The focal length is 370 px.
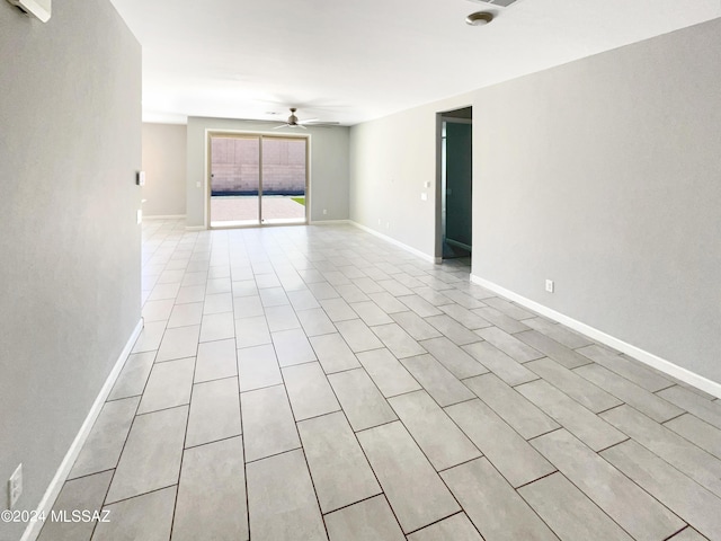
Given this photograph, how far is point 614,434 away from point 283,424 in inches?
72.0

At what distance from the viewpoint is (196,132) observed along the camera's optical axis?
8.23 meters

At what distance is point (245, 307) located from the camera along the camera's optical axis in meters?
3.98

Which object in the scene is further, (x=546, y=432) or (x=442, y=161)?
(x=442, y=161)

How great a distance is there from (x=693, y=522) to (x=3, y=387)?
8.54ft

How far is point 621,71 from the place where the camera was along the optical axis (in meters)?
2.92

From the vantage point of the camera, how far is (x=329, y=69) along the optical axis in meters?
4.09

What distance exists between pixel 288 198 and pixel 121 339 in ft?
27.1

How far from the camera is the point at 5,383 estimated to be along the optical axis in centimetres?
121

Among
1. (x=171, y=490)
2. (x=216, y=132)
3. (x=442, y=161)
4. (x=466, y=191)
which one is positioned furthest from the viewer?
(x=216, y=132)

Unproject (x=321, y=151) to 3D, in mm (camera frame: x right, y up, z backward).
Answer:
(-995, 3043, -9523)

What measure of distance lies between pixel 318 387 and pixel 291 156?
27.3 feet

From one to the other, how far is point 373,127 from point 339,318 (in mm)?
5706

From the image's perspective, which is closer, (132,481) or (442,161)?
(132,481)

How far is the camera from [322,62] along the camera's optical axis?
3.84m

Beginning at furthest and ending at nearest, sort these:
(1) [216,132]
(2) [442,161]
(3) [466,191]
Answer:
(1) [216,132] > (3) [466,191] > (2) [442,161]

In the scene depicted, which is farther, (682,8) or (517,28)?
(517,28)

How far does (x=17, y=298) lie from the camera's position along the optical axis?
4.25 feet

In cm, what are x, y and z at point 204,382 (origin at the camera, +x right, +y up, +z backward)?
(-106, -76, -253)

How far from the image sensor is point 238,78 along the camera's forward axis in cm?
455

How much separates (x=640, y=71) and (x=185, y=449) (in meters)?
3.94

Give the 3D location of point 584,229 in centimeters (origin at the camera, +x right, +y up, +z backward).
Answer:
(200, 37, -333)

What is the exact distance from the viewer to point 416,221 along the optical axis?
651cm
